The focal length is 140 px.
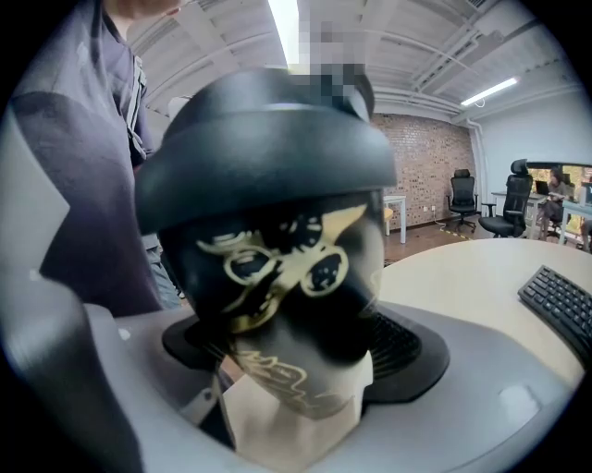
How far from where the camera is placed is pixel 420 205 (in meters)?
2.266

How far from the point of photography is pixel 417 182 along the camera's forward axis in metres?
2.177

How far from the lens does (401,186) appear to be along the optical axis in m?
2.239

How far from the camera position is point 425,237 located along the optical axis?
1886mm

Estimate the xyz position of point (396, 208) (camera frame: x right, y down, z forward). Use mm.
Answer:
(1869, -458, 2250)

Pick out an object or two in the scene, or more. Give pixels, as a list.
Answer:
- travel cup [286, 276]

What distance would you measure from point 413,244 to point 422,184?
4.665ft

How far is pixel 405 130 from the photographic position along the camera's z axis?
6.421 feet

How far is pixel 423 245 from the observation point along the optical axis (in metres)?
1.702

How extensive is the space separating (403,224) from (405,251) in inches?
17.01

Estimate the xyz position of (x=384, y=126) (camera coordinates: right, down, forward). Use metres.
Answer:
(1.676, -2.029, 1.993)

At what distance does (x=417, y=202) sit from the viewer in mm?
2264

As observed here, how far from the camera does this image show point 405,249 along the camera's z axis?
1.725m
